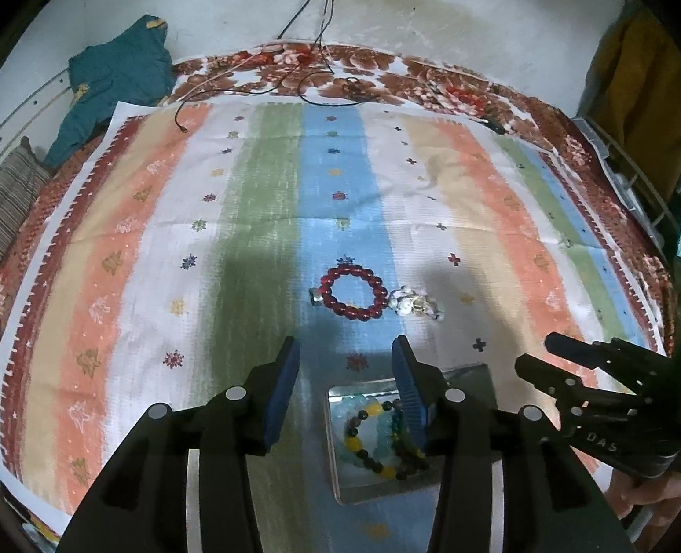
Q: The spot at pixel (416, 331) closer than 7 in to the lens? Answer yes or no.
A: no
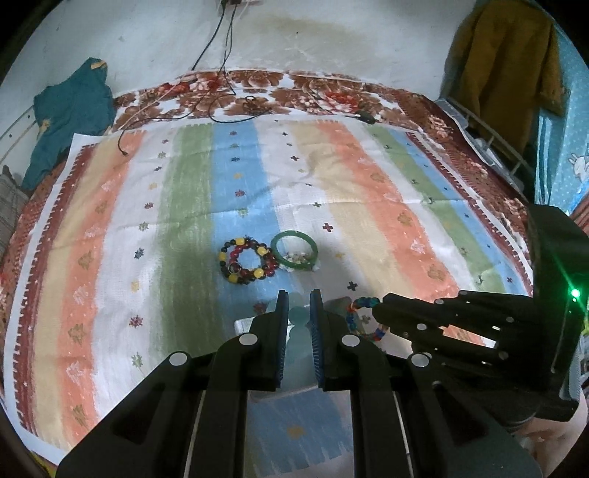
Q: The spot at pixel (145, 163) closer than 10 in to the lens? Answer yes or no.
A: no
